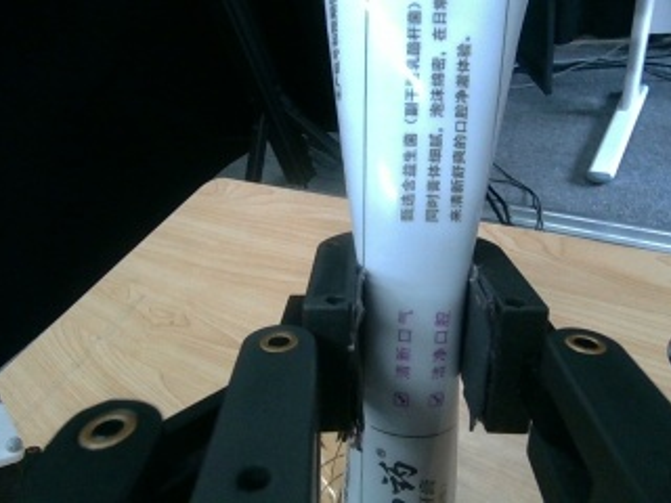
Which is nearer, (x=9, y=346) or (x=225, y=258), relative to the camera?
(x=225, y=258)

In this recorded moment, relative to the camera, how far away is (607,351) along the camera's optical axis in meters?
0.066

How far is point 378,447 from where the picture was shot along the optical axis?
0.095 meters

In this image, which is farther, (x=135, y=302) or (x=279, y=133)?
(x=279, y=133)

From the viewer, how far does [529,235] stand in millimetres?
382

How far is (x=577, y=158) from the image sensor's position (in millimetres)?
1310

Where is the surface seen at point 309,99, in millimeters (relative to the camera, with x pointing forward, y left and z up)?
(1488, 83, 495)

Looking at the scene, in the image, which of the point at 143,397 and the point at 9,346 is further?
the point at 9,346

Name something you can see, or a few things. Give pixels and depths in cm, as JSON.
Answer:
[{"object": "tube", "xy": [407, 210], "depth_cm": 8.0}]

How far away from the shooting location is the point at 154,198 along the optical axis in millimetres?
1190

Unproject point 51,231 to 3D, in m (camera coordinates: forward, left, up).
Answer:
(0.988, 0.597, 0.042)

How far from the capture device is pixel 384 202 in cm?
8.1

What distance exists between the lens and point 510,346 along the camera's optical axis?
0.243 feet

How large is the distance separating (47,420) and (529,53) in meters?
1.470

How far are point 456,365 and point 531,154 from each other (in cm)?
145.8

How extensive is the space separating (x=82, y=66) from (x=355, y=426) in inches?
44.66

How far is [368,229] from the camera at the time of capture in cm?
8.4

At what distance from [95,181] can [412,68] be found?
1134mm
